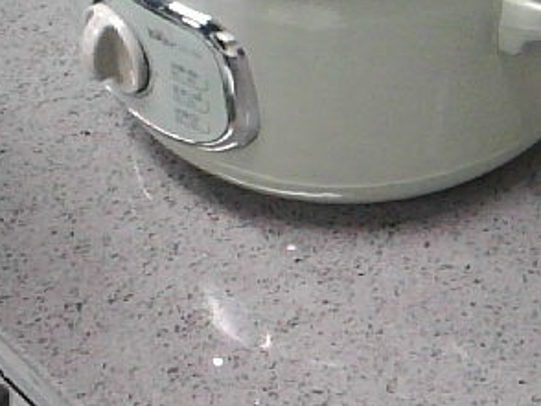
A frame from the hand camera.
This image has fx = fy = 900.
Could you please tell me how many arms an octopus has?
An octopus has eight arms.
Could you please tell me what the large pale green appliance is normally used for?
Cooking food
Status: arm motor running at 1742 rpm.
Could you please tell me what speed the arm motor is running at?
The arm motor is running at 1742 rpm.
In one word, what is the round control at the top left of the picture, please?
Knob
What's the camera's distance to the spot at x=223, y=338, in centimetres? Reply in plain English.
It's 37.9 cm away.
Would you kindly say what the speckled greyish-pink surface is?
It is a countertop.
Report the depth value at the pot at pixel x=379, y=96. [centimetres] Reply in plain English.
Roughly 33.9 cm.
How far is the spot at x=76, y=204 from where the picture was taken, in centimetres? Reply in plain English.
I'd estimate 43.0 cm.
